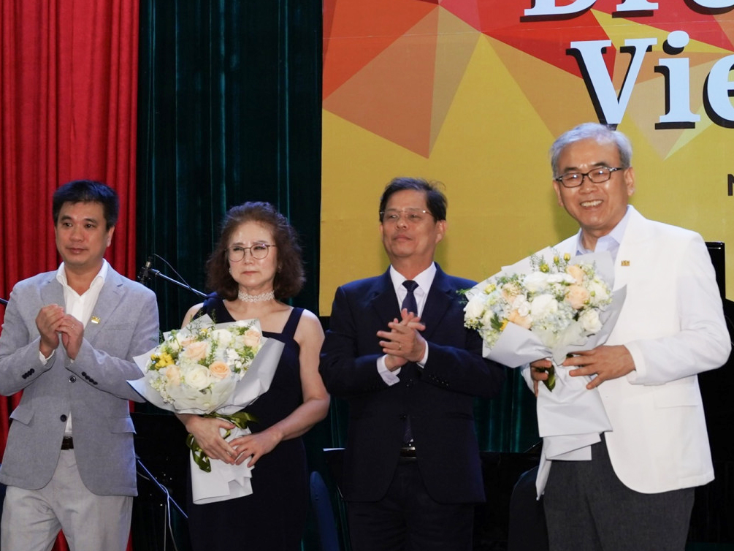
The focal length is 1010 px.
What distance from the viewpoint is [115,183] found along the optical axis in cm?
614

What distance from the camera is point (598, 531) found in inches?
102

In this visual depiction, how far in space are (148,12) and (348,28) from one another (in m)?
1.28

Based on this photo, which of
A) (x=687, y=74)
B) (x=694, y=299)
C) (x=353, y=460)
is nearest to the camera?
(x=694, y=299)

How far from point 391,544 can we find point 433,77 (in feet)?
10.8

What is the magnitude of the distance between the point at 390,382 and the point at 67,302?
1.38m

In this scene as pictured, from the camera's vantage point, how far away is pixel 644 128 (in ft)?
17.9

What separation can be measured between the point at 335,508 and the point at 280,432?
9.41 ft

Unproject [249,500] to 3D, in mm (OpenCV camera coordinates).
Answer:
(-366, 702, 3168)

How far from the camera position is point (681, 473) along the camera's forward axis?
8.31ft

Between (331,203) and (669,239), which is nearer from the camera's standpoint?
(669,239)

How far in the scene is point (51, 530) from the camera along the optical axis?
359cm

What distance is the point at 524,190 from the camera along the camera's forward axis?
5.58 metres

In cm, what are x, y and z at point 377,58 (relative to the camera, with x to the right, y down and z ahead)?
(6, -124, 579)

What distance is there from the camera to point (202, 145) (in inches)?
242

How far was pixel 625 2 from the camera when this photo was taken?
549cm

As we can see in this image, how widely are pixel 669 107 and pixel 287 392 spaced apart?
3.12 meters

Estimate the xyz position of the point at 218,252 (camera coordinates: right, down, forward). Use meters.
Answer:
(-0.50, -0.08, 3.44)

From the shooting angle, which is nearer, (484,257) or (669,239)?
(669,239)

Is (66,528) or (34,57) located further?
(34,57)

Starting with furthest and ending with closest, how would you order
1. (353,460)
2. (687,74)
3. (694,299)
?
1. (687,74)
2. (353,460)
3. (694,299)

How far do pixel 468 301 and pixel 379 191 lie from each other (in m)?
2.87

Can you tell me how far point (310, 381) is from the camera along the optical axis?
3335mm
